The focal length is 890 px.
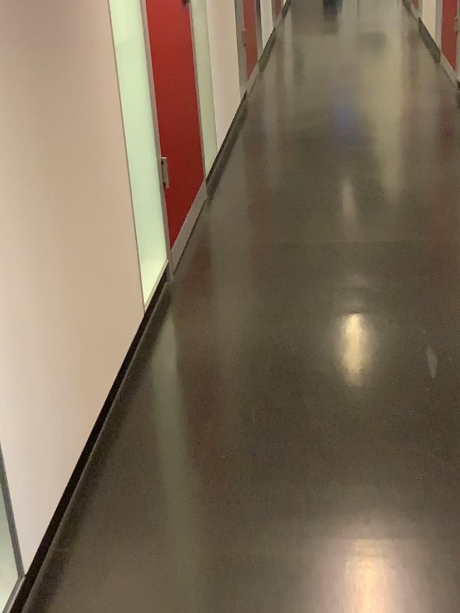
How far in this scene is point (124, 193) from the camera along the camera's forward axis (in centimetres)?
278

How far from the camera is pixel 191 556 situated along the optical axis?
6.86ft

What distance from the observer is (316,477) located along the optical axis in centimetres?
232

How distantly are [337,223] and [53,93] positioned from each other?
2.07 metres

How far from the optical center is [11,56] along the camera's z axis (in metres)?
1.84

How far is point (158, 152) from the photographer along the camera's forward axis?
11.5 ft

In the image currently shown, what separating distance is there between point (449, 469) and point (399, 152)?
286cm

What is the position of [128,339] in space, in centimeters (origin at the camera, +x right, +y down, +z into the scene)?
(-33, 11, 289)

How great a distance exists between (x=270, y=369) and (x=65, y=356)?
81 cm

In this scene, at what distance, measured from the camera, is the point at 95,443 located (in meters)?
2.46

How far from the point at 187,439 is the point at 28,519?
0.59 meters

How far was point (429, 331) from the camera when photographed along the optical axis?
2.99 m

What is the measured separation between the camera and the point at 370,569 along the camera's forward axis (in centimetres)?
201

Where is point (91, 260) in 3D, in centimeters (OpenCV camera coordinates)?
(-37, -12, 240)

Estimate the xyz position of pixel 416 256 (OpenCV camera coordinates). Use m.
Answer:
(0.75, -0.20, 3.56)

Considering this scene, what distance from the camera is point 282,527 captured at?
2.16 meters
